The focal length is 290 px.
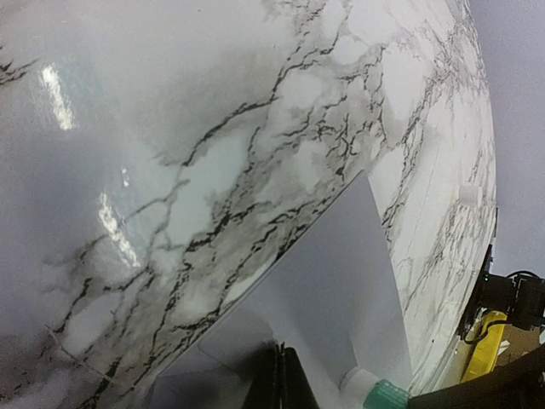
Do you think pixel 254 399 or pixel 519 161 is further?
pixel 519 161

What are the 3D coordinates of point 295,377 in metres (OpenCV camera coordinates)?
(0.005, 0.046, 0.071)

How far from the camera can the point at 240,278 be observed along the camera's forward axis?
0.084m

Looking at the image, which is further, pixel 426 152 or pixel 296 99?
pixel 426 152

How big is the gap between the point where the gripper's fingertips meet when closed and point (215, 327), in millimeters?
30

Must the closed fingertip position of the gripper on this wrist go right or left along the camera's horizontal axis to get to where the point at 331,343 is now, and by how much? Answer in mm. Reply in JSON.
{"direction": "right", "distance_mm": 23}

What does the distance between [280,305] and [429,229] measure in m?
0.141

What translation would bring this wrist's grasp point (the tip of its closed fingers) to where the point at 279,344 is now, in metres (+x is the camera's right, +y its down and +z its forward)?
(0.000, -0.004, 0.005)

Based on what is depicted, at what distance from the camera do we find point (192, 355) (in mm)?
75

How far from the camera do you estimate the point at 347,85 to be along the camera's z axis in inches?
4.27

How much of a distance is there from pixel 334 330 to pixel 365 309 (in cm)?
2.6

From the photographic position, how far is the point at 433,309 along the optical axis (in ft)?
0.734

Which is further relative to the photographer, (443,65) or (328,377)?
(443,65)

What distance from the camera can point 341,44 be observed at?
10.4 centimetres

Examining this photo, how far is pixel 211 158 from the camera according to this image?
0.243 feet

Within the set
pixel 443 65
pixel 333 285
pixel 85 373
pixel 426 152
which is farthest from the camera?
pixel 443 65

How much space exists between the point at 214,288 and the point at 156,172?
36 mm

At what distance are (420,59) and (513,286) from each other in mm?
414

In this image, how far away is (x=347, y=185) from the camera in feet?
0.373

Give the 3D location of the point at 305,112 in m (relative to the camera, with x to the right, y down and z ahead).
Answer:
(0.009, -0.034, 0.095)

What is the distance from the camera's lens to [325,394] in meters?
0.123

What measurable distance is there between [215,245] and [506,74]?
0.561 meters

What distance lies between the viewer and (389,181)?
5.42 inches

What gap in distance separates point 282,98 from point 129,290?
71 millimetres

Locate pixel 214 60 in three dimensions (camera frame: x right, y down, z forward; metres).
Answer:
(-0.017, -0.041, 0.070)

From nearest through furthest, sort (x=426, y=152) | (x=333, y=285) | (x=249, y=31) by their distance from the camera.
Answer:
(x=249, y=31)
(x=333, y=285)
(x=426, y=152)

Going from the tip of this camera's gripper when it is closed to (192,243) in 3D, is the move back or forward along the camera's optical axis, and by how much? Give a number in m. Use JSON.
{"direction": "back", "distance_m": 0.020}
